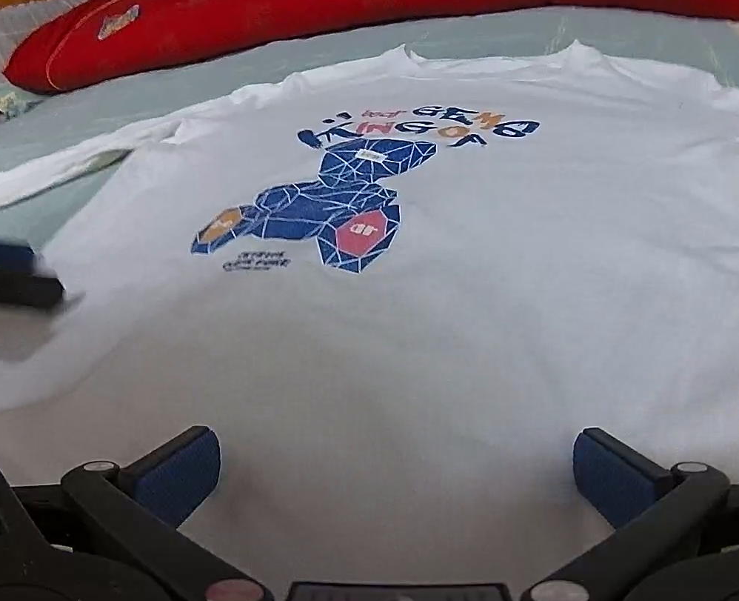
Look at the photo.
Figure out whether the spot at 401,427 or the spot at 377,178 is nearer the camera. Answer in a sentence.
In the depth comparison of the spot at 377,178 and the spot at 401,427, the closer one is the spot at 401,427.
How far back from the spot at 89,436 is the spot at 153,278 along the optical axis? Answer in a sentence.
The additional distance from the camera to the spot at 153,278, beyond the spot at 89,436, is 7.4 centimeters.
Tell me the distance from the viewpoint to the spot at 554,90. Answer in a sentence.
The distance between the lens and the spot at 554,90 is 34.4 centimeters.
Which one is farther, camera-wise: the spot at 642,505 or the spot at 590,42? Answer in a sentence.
Between the spot at 642,505 and the spot at 590,42, the one lying at greater depth is the spot at 590,42.
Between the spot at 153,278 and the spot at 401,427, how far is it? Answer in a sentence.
The Euclidean distance from the spot at 401,427 to the spot at 153,278 measures 15.2 centimeters.
